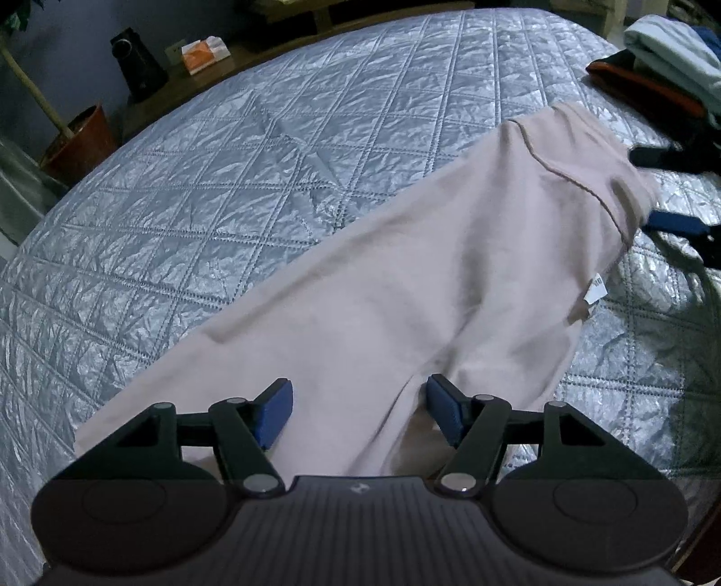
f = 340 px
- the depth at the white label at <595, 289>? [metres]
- about 0.157 metres
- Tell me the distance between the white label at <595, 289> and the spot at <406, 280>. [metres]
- about 0.112 metres
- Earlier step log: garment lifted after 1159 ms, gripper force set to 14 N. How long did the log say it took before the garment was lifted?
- 1159 ms
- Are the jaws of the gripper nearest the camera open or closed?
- open
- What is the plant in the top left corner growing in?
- a reddish-brown pot
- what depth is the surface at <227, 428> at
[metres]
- about 0.081 metres
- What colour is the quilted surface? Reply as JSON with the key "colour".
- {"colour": "silver"}
